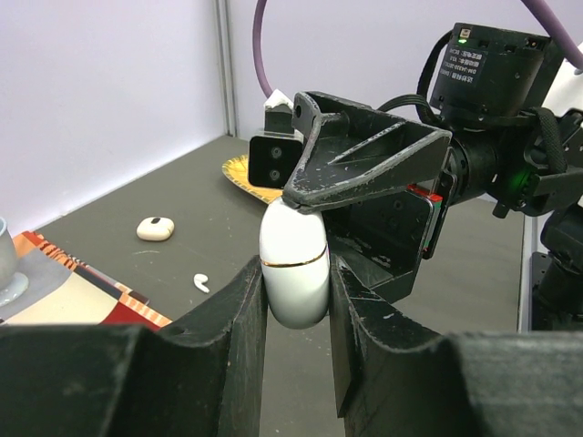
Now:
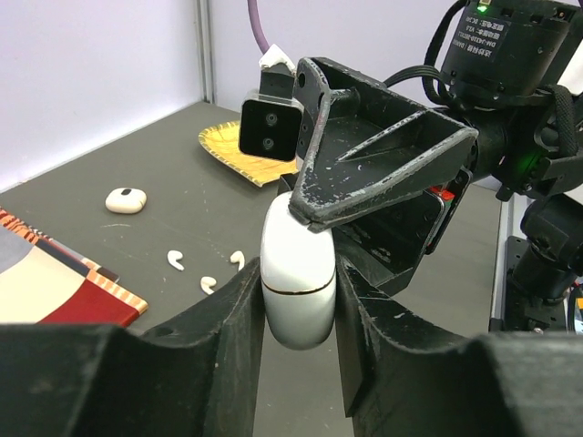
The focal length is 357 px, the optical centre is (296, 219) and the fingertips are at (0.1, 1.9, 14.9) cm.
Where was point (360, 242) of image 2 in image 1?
[361, 251]
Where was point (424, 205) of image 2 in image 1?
[415, 208]
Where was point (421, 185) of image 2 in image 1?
[403, 180]
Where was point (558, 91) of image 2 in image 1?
[542, 113]
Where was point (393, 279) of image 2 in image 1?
[392, 281]
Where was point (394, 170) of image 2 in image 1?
[375, 165]
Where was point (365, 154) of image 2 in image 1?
[352, 159]
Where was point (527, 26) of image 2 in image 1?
[503, 55]
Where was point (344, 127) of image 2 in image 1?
[336, 144]
